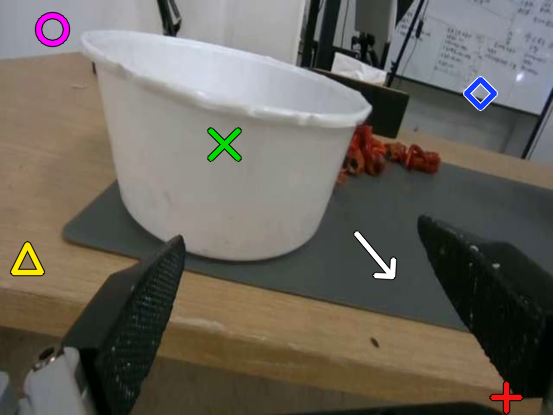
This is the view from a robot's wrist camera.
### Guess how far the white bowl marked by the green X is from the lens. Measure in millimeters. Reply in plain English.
The white bowl marked by the green X has a depth from the camera of 158 mm.

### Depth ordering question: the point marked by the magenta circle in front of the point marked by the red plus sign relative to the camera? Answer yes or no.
No

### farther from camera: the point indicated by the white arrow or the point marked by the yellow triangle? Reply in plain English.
In terms of distance to the camera, between the point indicated by the white arrow and the point marked by the yellow triangle the larger belongs to the point indicated by the white arrow.

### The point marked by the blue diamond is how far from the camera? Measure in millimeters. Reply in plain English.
From the viewpoint of this photo, the point marked by the blue diamond is 2434 mm away.

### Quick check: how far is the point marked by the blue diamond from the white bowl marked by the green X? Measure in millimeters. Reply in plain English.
From the point marked by the blue diamond to the white bowl marked by the green X it is 3007 mm.

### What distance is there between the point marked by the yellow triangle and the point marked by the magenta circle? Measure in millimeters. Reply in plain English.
The distance separating the point marked by the yellow triangle and the point marked by the magenta circle is roughly 737 mm.

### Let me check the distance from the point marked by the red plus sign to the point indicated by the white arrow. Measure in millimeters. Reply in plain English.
The distance from the point marked by the red plus sign to the point indicated by the white arrow is 90 mm.

